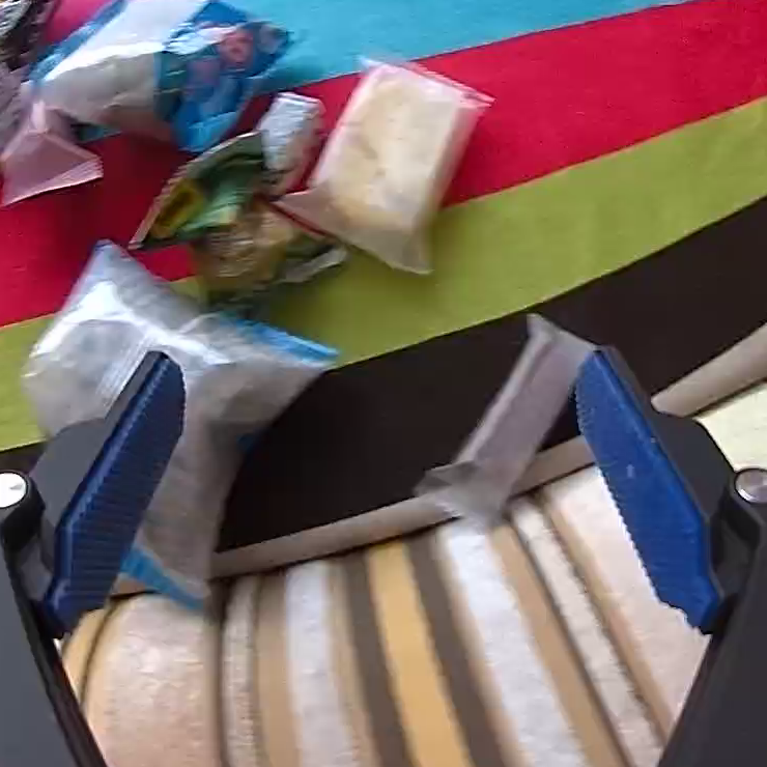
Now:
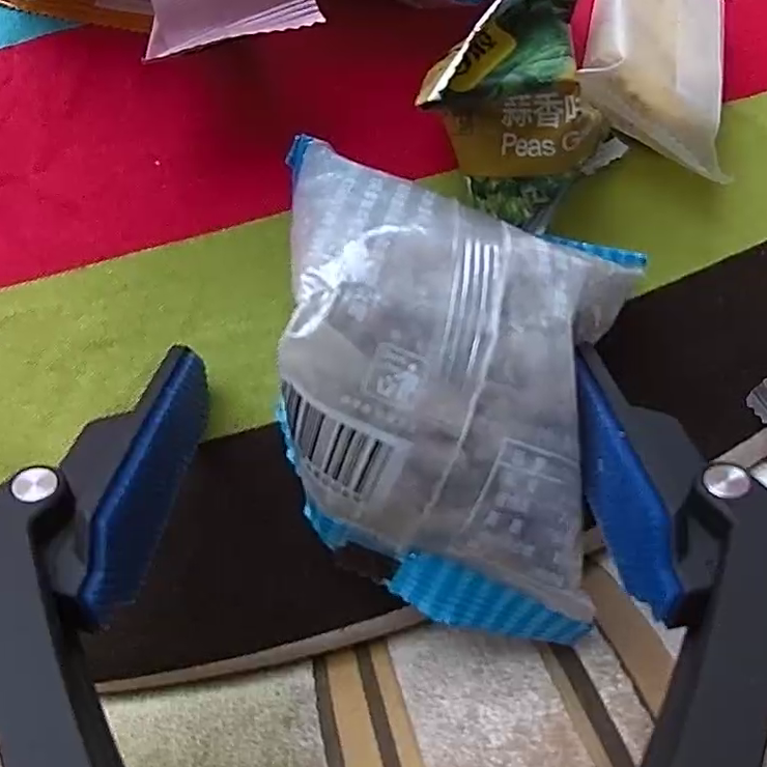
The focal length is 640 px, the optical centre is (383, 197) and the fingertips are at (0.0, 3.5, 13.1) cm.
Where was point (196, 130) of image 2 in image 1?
[47, 247]
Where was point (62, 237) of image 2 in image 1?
out of view
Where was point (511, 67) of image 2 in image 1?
[197, 216]
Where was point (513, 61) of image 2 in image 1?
[201, 210]
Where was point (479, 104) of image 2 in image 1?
[189, 239]
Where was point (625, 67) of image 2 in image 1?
[332, 187]
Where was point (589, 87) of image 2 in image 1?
[298, 207]
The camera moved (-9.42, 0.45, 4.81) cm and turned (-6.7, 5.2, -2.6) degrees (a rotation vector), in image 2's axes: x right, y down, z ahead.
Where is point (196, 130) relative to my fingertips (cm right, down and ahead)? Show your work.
Same point in image 1: (47, 247)
Lens distortion: too large to triangulate
Depth ≈ 14.6 cm
Right of the camera ≈ -4.4 cm
Down from the camera ≈ -1.6 cm
From the fingertips = (right, down, depth) - fingertips = (-4.4, -1.6, 14.6) - (0.0, 3.5, 13.1) = (-4.4, -5.1, 1.5) cm
Between the fingers? no
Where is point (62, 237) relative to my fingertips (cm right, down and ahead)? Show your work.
Same point in image 1: out of view, so can't triangulate
Depth ≈ 13.0 cm
Right of the camera ≈ -7.2 cm
Down from the camera ≈ 0.9 cm
From the fingertips = (right, down, depth) - fingertips = (-7.2, 0.9, 13.0) - (0.0, 3.5, 13.1) = (-7.2, -2.6, -0.1) cm
Between the fingers? no
